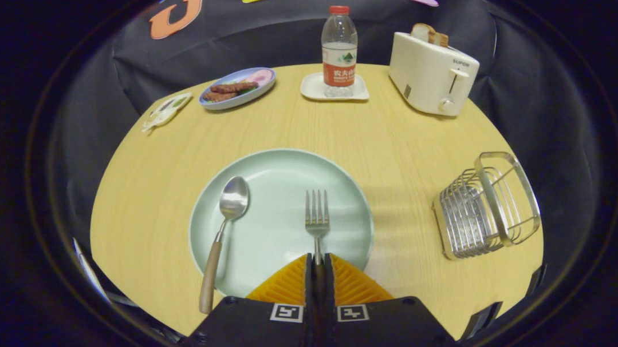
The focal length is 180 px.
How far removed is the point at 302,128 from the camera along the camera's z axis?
297 millimetres

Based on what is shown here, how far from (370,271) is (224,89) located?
477mm

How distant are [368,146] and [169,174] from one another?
1.148ft

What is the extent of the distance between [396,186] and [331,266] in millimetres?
150

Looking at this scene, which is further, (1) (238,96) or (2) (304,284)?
(1) (238,96)

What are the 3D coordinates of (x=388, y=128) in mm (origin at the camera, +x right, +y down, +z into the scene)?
(130, -86, 277)

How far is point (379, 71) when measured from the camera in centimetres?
42.2

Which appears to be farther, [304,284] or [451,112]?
[451,112]

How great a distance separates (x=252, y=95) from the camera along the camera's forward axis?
0.350 metres

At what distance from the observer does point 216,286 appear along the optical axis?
132mm

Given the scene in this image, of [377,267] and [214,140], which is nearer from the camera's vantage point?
[377,267]

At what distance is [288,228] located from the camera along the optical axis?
0.193 m

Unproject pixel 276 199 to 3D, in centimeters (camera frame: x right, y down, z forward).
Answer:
(-3.9, 3.5, 21.7)

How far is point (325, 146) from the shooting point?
267 mm

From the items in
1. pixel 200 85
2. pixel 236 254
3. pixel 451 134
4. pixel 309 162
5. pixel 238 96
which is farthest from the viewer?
pixel 200 85

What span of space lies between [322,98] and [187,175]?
0.978 ft

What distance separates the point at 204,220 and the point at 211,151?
0.495 feet

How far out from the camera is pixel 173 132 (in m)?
0.350

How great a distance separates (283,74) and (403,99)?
1.093ft

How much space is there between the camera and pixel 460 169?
0.697ft

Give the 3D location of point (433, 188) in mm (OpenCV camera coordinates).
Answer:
(166, 22, 205)

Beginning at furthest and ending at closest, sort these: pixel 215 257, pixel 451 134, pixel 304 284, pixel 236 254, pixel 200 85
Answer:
pixel 200 85 → pixel 451 134 → pixel 236 254 → pixel 215 257 → pixel 304 284

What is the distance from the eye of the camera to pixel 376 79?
389 mm
